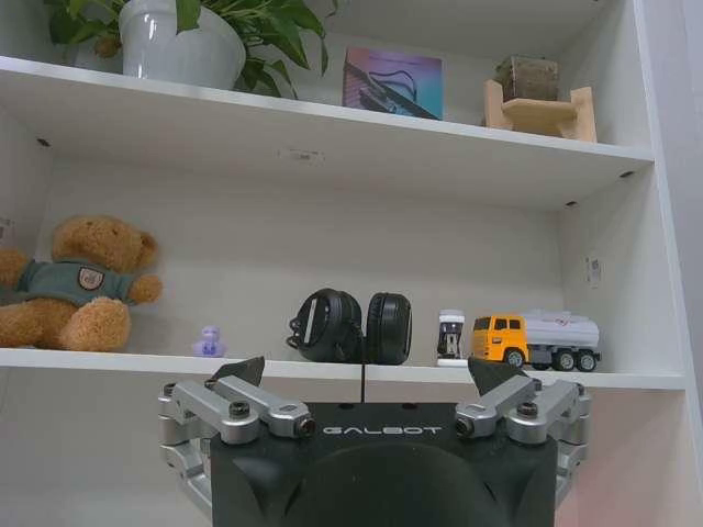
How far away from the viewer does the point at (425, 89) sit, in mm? It's 696 millimeters away.
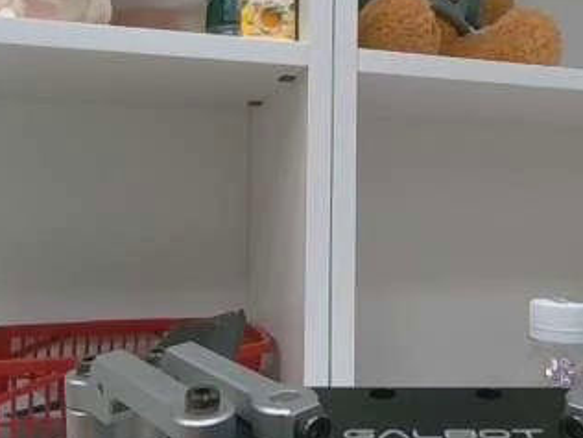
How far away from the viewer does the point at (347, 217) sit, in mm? It's 535 millimeters away.
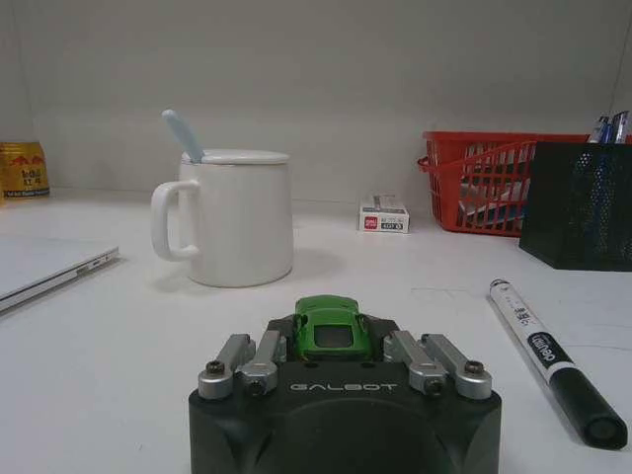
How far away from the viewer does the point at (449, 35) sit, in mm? It's 545 millimeters away.
